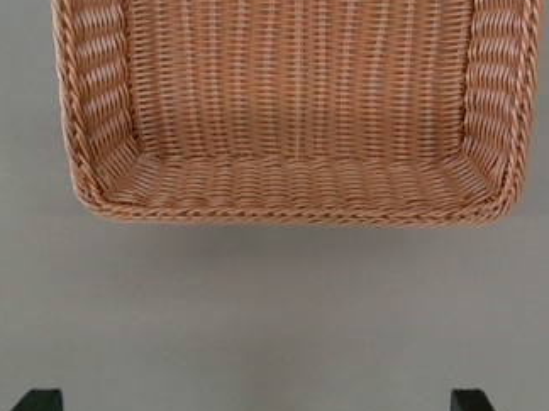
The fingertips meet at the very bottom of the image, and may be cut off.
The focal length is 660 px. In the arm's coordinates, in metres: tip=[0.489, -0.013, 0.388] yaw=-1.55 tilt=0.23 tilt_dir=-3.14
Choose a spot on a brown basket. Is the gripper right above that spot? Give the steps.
Brown basket: at (285, 51)
Spot straight below the gripper: (287, 84)
Gap right in the image ≈ 0.000 m
Gap up in the image ≈ 0.026 m
Image right, in the arm's axes = (cos(yaw), sin(yaw)) = (cos(-1.55), sin(-1.55)) = (0.021, -1.000)
Image up, in the arm's axes = (-sin(yaw), cos(yaw)) = (1.000, 0.021)
Move = gap right × image right + gap up × image up = 0.000 × (0.021, -1.000) + 0.026 × (1.000, 0.021) = (0.026, 0.001) m
New position = tip + move = (0.489, -0.013) + (0.026, 0.001) = (0.515, -0.012) m
Distance to move = √(0.026² + 0.001²) = 0.026 m
Lined up (within 0.02 m)? 0.026 ≥ 0.02, so no
